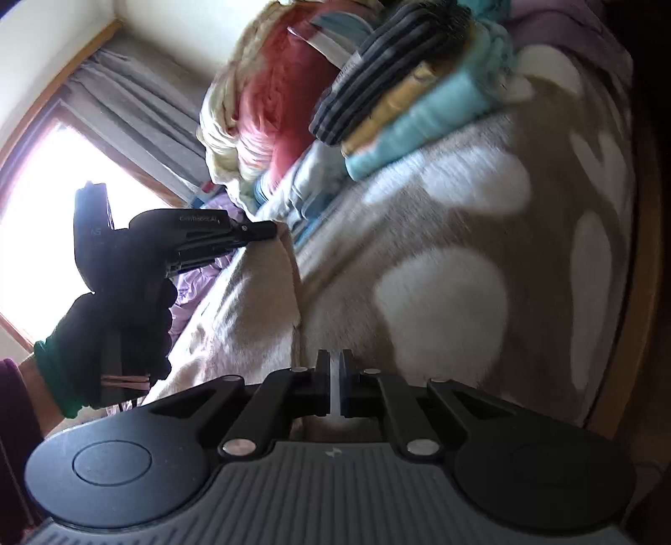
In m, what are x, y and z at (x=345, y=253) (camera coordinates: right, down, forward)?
(0.011, -0.023, 0.247)

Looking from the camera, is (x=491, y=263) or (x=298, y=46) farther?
(x=298, y=46)

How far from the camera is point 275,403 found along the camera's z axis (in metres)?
0.076

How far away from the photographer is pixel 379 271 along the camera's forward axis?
0.641ft

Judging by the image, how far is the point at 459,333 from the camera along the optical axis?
5.19 inches

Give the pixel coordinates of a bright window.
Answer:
(50,210)

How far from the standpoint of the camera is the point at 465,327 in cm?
13.1

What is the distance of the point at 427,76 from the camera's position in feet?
0.676

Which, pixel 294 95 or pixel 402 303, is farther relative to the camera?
pixel 294 95

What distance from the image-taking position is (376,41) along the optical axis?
0.675ft

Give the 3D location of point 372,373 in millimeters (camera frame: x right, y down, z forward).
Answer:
(13, 29, 98)

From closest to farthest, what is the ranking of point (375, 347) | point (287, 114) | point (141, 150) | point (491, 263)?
point (491, 263)
point (375, 347)
point (287, 114)
point (141, 150)

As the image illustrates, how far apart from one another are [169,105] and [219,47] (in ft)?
1.830

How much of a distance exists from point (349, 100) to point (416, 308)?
0.225 m

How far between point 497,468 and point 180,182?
6.986 feet

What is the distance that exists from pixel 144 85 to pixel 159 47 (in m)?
0.338

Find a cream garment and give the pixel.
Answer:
(252, 302)

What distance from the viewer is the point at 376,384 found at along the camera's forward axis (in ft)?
0.307

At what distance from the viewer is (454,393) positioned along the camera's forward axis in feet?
0.260
